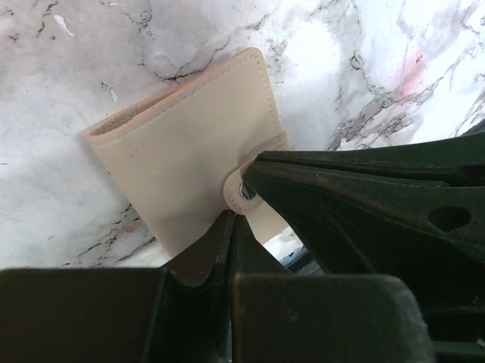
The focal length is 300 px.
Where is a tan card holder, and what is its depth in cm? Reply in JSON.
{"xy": [177, 150], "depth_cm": 11.7}
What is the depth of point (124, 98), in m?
0.11
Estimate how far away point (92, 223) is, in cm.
12.5
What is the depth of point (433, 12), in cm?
19.3
